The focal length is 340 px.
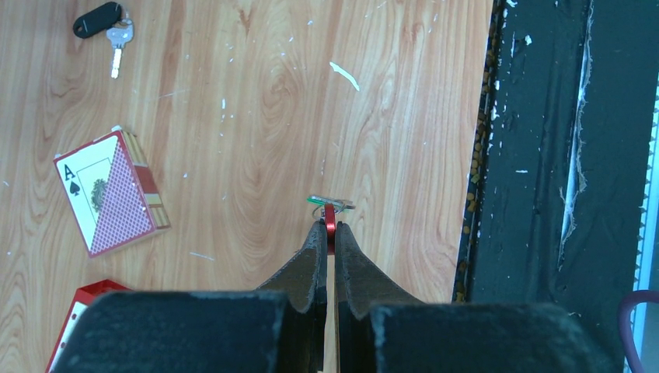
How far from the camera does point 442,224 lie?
10.61 inches

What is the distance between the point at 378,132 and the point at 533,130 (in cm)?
12.2

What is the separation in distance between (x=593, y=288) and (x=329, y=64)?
10.72 inches

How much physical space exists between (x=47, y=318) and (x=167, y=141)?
0.641 feet

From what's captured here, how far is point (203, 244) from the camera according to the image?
28.8 cm

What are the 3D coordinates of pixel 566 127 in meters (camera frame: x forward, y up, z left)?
(0.260, 0.049, -0.180)

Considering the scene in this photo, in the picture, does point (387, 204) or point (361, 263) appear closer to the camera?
point (361, 263)

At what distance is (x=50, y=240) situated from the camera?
0.991ft

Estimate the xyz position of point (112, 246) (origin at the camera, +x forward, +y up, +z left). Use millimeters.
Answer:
(274, -47, 184)

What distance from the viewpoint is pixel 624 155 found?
0.254 m

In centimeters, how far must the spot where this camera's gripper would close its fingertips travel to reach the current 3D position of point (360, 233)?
12.9

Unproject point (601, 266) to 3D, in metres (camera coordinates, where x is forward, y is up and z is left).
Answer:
(0.254, -0.059, -0.203)

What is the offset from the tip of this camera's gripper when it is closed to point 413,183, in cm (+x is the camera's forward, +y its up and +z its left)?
(12.3, 2.3, -6.5)

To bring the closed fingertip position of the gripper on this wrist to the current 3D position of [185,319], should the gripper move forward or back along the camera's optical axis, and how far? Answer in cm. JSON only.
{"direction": "back", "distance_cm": 11.6}

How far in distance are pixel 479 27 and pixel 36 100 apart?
0.395 metres

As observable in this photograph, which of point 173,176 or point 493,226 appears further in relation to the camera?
point 173,176

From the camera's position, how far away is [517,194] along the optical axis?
264 mm

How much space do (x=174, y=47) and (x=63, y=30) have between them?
0.109 meters

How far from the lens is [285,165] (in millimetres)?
282

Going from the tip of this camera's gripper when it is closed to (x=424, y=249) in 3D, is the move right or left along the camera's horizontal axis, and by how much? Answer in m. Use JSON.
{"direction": "right", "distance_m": 0.073}

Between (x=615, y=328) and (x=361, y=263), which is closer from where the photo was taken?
(x=361, y=263)

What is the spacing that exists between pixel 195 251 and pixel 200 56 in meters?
0.169

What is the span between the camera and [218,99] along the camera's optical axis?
289 millimetres

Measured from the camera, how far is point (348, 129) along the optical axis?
0.278m

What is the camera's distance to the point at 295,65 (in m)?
0.283
